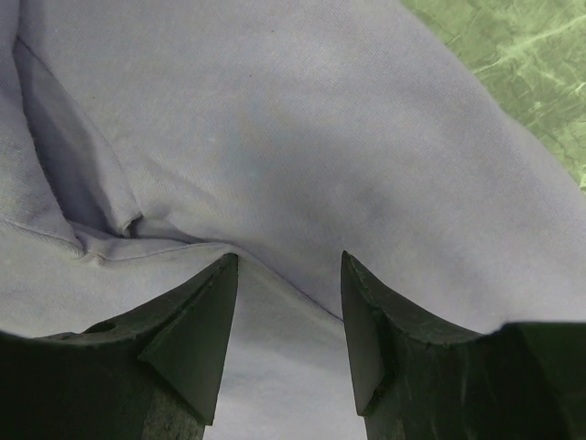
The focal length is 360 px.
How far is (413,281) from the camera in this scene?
16.2cm

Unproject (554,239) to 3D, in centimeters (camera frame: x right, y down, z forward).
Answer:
(11.4, 1.0, 16.0)

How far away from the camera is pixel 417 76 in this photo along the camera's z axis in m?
0.13

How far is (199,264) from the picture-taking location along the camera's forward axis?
0.15 meters

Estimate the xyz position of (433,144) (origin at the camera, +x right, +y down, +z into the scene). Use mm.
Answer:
(51, -29, 139)

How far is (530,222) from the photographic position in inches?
6.08

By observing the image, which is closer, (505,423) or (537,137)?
(505,423)

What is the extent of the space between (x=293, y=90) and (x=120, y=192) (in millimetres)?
74

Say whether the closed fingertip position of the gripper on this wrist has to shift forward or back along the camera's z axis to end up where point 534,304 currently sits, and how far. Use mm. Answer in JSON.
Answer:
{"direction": "forward", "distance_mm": 22}

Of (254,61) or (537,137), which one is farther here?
(537,137)

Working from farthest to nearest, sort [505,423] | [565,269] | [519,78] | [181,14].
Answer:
[565,269] → [519,78] → [181,14] → [505,423]

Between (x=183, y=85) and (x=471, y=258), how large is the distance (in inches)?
5.41

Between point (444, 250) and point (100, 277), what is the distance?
5.71 inches

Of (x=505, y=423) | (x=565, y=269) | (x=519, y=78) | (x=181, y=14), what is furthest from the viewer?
(x=565, y=269)

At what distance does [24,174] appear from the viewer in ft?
0.34

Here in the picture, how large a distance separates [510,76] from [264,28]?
97mm

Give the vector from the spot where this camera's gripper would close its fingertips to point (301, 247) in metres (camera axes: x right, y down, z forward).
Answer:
(0.006, -0.007, 0.000)

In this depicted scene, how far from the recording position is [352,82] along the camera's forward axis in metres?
0.13

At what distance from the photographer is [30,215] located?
0.11 m

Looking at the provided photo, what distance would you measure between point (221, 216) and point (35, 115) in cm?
7.2

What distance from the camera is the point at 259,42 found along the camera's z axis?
0.397ft

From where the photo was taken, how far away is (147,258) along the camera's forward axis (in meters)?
0.14

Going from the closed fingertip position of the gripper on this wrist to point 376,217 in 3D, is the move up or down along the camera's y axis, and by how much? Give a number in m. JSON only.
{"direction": "up", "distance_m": 0.019}

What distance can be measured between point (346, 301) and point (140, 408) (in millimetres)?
78

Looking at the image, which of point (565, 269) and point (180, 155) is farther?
point (565, 269)

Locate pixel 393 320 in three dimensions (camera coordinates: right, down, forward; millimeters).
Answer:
(21, 23, 80)

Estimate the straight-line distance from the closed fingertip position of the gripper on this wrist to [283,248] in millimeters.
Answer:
6
